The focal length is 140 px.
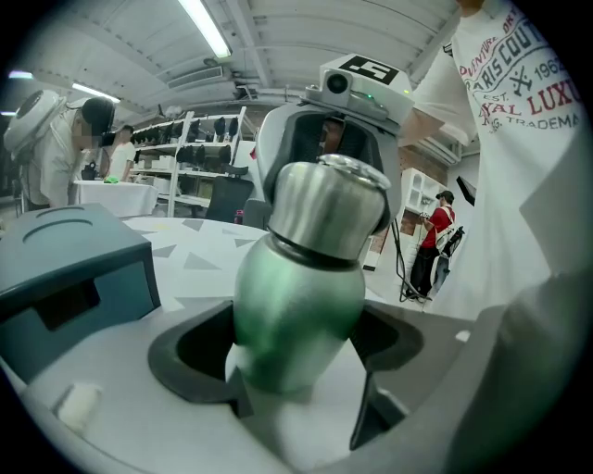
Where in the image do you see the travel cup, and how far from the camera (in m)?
(294, 295), 0.064 m

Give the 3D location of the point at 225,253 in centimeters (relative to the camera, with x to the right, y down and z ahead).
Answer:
(-13.1, 3.7, 25.6)

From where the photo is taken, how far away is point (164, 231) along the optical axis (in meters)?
0.261

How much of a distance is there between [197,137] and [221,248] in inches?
89.09

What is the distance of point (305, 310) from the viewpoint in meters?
0.063

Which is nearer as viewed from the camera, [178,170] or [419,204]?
[178,170]

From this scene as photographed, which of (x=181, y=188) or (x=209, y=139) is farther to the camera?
(x=181, y=188)

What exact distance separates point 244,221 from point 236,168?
98.1cm

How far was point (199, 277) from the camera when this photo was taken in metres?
0.167

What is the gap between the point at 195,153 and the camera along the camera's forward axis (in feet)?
5.215

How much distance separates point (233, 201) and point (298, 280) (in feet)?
5.561

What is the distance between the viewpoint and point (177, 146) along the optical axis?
154.7cm

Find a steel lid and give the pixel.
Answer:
[329, 208]

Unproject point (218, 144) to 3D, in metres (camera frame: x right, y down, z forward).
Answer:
(-0.990, -1.200, 1.538)

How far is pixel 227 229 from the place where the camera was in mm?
402

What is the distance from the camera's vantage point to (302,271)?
65 mm

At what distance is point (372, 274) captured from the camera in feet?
7.733

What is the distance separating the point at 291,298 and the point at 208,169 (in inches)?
91.51

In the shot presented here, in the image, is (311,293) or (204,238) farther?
(204,238)
